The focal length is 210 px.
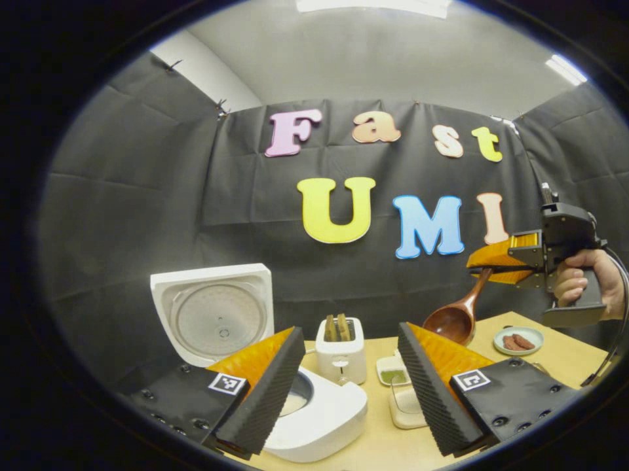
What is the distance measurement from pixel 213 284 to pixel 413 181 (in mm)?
935

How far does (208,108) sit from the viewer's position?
0.909 meters

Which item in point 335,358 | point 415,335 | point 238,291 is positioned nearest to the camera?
point 415,335

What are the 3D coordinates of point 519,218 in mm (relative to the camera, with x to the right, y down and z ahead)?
(1120, -118, 729)

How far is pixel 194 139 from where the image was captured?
0.859 metres

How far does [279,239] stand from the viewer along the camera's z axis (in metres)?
0.931

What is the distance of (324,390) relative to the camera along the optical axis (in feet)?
0.980

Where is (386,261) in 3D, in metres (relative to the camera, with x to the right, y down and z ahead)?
(0.316, 0.134, 0.878)

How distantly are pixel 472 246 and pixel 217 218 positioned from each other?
1.266 metres

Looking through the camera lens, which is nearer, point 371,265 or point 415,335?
point 415,335

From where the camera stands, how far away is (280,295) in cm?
90.4

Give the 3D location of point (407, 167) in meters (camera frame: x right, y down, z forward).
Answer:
(0.437, -0.383, 0.890)

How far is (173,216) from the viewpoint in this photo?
0.780 meters

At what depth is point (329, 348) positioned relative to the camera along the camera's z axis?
47.7cm

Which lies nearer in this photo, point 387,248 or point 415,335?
point 415,335

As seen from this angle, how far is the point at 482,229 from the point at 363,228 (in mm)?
629

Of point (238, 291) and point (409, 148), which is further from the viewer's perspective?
point (409, 148)

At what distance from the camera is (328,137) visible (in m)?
0.957

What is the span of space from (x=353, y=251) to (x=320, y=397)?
0.698 metres

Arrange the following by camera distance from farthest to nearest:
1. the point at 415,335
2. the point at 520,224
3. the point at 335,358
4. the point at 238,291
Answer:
the point at 520,224 → the point at 335,358 → the point at 238,291 → the point at 415,335

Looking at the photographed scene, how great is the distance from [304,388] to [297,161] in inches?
39.75

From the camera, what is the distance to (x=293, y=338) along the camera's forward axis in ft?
0.413

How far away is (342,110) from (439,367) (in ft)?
4.054
